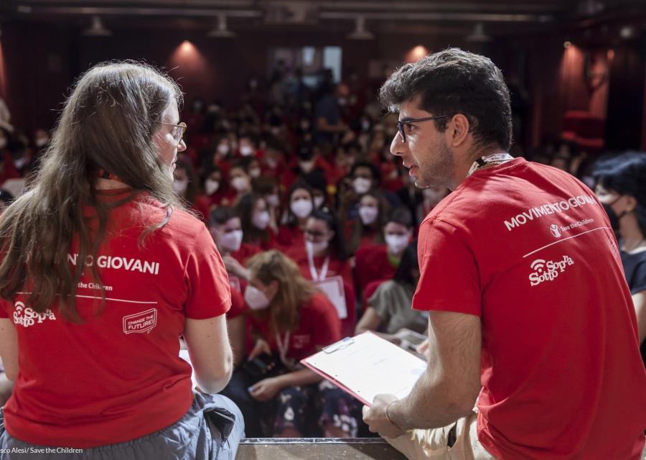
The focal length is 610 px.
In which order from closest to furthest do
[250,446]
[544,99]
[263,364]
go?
[250,446]
[263,364]
[544,99]

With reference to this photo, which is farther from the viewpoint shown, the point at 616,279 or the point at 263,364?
the point at 263,364

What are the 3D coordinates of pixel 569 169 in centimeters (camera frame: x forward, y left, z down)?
(877, -354, -87)

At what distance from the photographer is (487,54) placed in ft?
46.1

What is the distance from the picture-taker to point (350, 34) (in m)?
14.0

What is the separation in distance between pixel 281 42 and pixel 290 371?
13259 mm

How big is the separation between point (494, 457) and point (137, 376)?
821 mm

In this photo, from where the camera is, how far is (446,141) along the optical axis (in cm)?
147

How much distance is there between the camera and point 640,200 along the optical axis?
2.58 meters

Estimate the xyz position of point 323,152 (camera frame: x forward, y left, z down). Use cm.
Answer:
(969, -1, -123)

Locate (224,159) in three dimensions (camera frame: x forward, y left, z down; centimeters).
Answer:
(912, 147, -105)

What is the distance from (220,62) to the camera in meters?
15.7

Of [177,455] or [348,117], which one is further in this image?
[348,117]

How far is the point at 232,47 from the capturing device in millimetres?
15602

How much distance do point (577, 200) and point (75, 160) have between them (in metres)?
1.13

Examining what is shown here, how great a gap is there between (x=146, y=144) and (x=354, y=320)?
3.14 meters

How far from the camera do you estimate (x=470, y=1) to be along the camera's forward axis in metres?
11.4

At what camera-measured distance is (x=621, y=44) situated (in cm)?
1170

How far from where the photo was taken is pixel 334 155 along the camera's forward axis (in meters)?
9.98

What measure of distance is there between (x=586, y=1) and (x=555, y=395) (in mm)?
11104

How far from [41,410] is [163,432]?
0.85 feet

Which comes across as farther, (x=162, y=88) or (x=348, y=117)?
(x=348, y=117)

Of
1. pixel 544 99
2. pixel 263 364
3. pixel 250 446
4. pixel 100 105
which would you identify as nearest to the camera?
pixel 100 105
